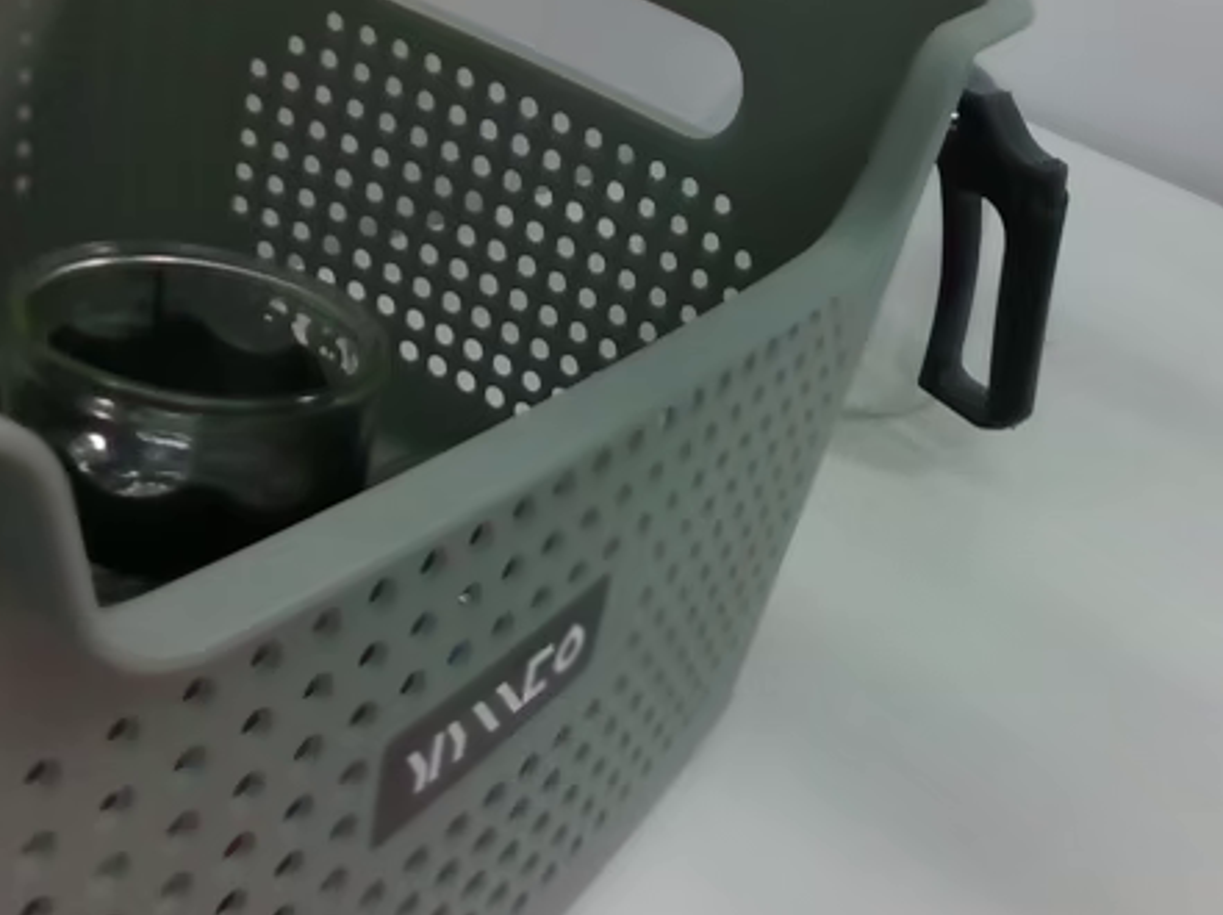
open gripper how much for the black handle? In cm, please. Roughly is fine. Spell it out.
=> four centimetres
What length does the black handle have? In cm, please. Roughly is fine. Spell it out.
=> eleven centimetres
